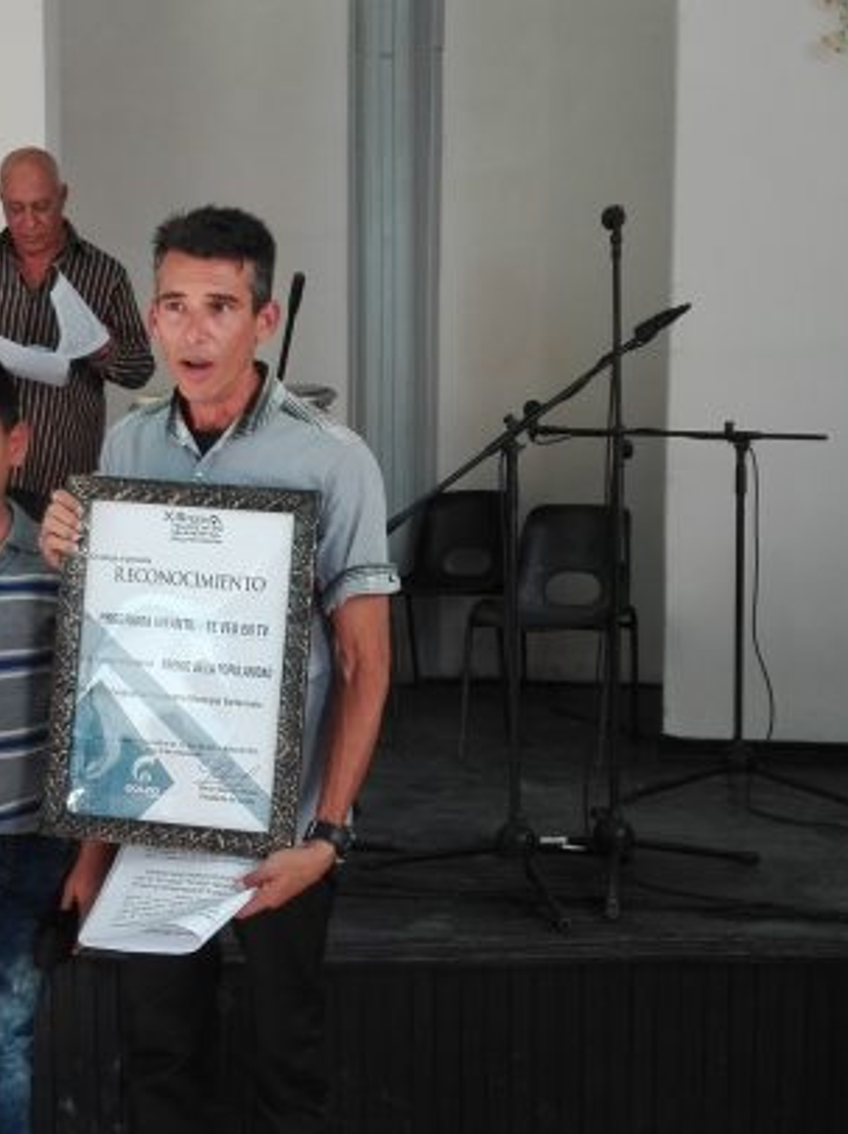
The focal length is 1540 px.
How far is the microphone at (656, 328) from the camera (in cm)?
328.9
